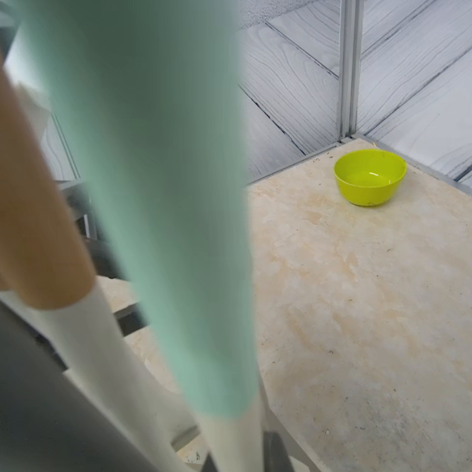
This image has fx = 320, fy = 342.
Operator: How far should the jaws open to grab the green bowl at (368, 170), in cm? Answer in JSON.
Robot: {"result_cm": 10.5}
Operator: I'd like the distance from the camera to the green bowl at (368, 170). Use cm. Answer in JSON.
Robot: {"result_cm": 56.4}
